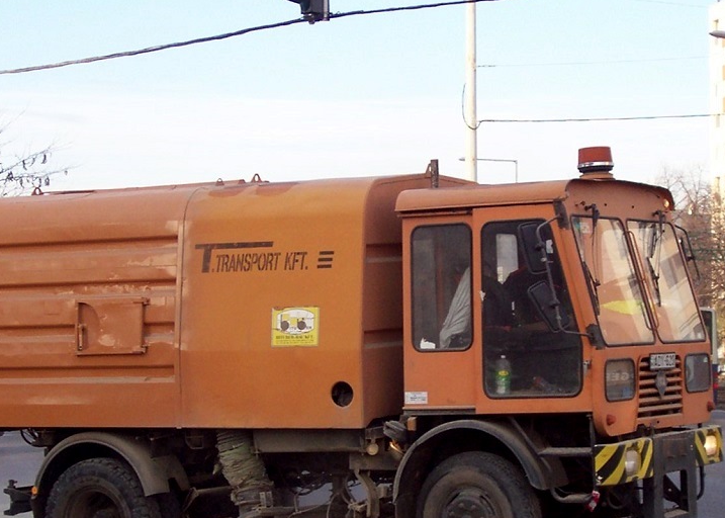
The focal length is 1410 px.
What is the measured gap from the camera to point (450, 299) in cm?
990

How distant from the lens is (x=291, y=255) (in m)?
10.3

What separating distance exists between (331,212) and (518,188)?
1.39 metres

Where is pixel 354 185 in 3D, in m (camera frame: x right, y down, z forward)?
(-0.06, -0.54, 10.36)

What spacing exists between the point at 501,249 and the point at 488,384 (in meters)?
0.94

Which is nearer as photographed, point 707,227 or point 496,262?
point 496,262

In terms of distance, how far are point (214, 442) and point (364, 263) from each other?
1921mm

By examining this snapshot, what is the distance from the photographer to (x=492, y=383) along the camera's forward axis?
9683mm

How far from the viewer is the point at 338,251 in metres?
10.2

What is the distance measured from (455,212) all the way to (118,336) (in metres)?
2.85

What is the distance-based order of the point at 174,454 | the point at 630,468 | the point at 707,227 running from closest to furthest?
the point at 630,468, the point at 174,454, the point at 707,227

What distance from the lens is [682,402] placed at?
10.3 meters

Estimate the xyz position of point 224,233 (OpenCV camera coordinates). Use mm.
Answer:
(-1035, -194, 10626)

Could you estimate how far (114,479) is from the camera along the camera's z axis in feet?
35.7

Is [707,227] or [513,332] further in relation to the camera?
[707,227]

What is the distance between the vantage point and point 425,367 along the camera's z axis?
9887mm

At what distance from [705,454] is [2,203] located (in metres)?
5.94

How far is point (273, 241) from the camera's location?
10.5 meters

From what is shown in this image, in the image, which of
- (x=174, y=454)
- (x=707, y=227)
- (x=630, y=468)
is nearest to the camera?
(x=630, y=468)

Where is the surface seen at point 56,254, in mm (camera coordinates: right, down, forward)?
(-2436, -36, 11219)

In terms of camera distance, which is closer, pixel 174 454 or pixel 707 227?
pixel 174 454

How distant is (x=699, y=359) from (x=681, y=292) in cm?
54

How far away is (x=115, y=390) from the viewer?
10870mm
